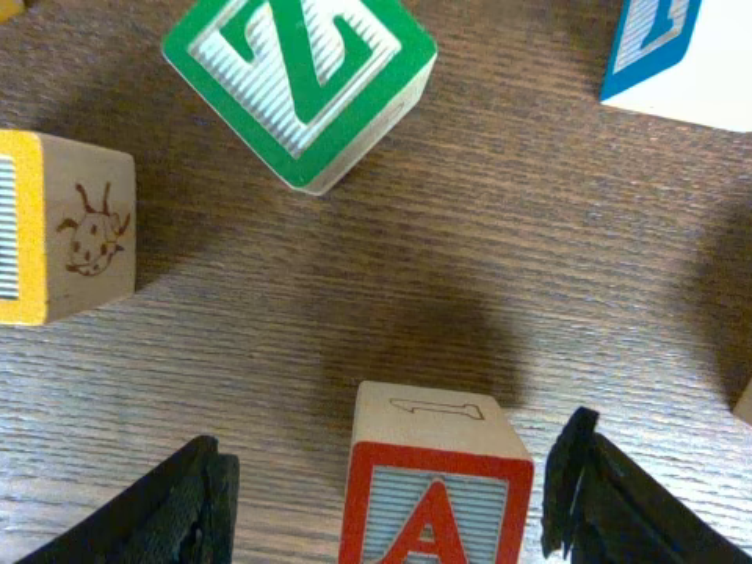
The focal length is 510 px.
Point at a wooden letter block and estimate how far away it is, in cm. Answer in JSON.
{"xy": [441, 464], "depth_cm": 8.2}
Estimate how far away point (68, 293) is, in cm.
8.7
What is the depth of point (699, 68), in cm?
8.5
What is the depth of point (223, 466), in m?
0.09
